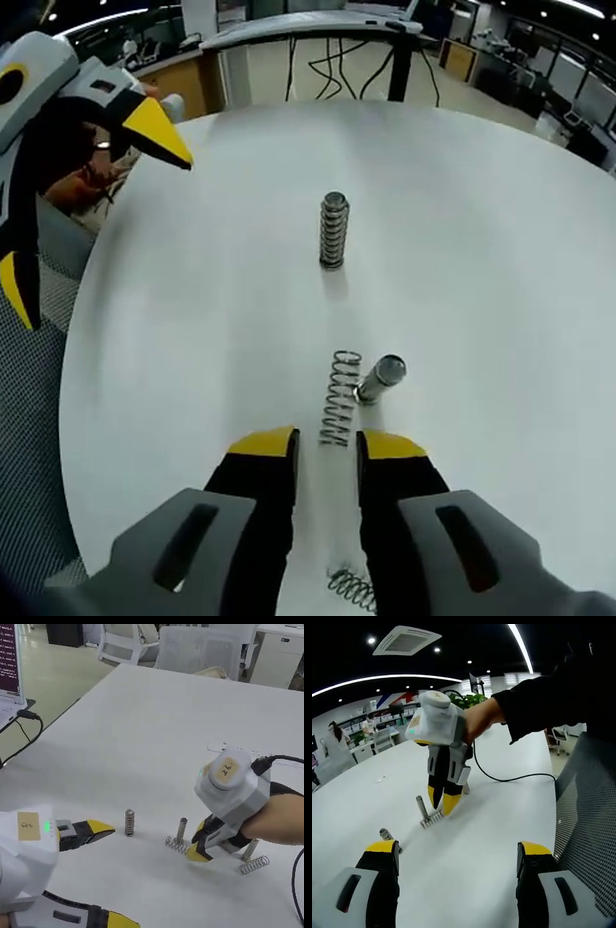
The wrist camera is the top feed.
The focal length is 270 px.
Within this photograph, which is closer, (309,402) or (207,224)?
(309,402)

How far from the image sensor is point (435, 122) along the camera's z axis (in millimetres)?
300

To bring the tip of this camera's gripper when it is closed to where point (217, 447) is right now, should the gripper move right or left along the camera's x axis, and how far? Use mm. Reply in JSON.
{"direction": "left", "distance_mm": 63}

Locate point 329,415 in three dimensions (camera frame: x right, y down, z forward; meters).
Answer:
(0.011, 0.059, 0.141)

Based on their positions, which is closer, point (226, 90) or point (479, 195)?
point (479, 195)

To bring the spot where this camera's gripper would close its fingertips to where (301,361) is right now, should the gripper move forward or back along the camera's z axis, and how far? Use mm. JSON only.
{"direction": "forward", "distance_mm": 32}

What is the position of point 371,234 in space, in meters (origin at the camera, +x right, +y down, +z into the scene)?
(0.048, -0.056, 0.197)

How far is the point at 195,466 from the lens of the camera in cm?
12.9

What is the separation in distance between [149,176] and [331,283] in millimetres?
265

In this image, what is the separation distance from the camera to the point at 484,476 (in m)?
0.115

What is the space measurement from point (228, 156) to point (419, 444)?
1.038ft

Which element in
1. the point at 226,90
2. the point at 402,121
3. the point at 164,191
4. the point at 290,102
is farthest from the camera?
the point at 226,90

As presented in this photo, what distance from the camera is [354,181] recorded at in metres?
0.226

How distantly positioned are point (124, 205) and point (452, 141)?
40.9 cm

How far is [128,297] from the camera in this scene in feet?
0.599

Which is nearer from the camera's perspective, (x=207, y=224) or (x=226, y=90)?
(x=207, y=224)

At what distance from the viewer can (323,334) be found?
16.2 centimetres

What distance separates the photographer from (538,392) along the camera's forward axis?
0.439ft

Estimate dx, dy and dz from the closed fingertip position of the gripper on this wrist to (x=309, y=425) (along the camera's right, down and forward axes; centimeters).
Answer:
(-1.0, 0.0, 1.5)

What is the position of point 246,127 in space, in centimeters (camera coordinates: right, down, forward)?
(-8.2, -23.5, 29.2)

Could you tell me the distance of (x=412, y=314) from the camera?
0.542 feet

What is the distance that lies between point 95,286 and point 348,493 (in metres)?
0.255

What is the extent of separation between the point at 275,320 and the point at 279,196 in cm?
11.5

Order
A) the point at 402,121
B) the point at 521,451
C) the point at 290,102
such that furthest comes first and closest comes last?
the point at 290,102
the point at 402,121
the point at 521,451

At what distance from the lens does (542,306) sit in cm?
16.3

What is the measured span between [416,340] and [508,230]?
0.532 feet

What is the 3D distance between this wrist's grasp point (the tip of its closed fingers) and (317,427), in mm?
15
